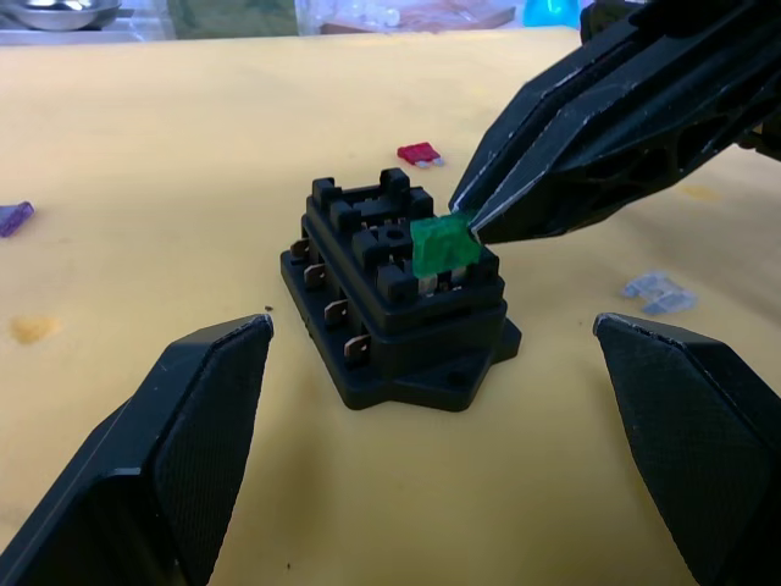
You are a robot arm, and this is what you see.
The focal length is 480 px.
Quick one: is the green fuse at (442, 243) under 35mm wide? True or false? True
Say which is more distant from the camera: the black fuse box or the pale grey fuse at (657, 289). The pale grey fuse
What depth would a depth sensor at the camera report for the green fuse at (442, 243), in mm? About 105mm
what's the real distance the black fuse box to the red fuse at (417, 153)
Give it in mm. About 147mm
